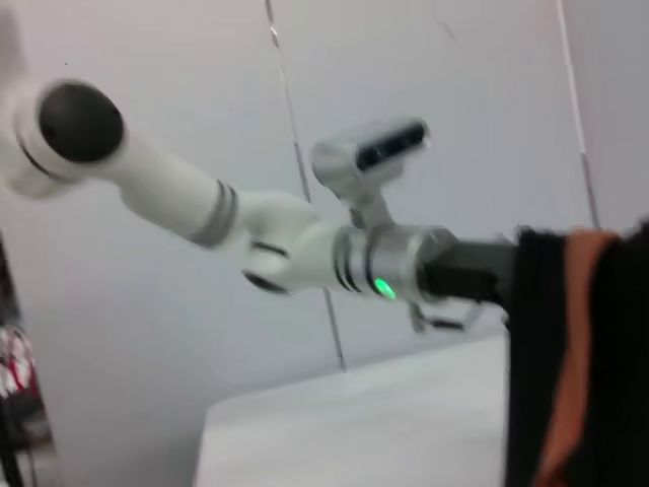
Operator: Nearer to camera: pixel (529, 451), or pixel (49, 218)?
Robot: pixel (529, 451)
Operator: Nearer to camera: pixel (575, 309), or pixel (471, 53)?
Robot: pixel (575, 309)
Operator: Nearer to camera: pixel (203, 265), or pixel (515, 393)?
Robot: pixel (515, 393)
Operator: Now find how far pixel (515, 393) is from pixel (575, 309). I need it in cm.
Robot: 6.0
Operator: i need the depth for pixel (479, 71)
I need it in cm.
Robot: 88.9
